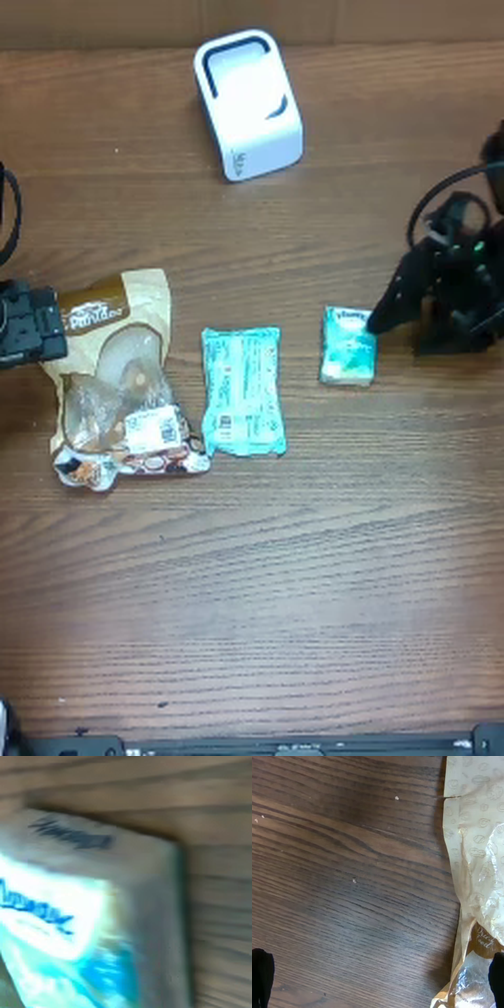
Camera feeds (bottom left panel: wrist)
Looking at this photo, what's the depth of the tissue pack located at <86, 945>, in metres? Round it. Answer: 0.10 m, roughly.
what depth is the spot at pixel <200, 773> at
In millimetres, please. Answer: Around 92 mm.
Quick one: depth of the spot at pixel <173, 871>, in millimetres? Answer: Its depth is about 106 mm.
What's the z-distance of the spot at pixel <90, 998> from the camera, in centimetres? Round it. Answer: Depth: 11 cm.
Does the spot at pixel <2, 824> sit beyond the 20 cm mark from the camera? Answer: Nope.
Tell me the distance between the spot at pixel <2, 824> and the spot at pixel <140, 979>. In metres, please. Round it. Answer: Close to 0.06 m.
